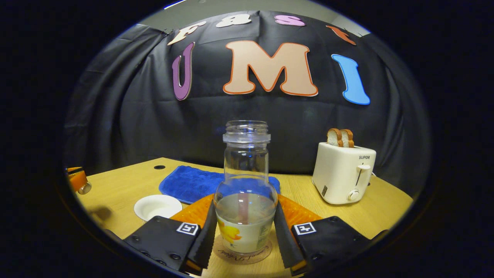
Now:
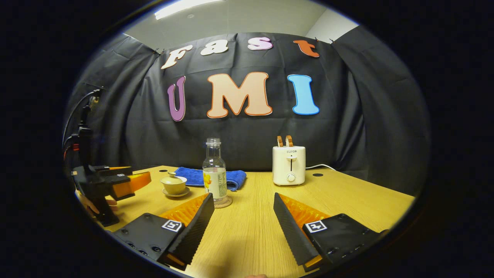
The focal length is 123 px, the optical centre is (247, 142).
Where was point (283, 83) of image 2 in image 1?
[327, 61]
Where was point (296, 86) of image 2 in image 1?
[344, 67]
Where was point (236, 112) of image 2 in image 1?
[267, 87]
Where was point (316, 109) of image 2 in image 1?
[367, 100]
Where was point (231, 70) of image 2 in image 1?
[258, 39]
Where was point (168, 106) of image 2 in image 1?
[171, 83]
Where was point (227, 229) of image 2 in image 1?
out of view
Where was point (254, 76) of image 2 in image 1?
[290, 47]
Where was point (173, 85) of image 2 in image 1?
[178, 57]
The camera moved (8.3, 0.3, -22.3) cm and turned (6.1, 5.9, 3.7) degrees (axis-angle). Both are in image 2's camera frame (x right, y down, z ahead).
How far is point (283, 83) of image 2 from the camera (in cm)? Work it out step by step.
Same point in image 1: (327, 61)
Lens distortion: too large to triangulate
Depth by eye ≈ 65.1 cm
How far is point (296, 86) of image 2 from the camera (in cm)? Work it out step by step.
Same point in image 1: (344, 67)
Lens distortion: too large to triangulate
Depth by eye ≈ 64.2 cm
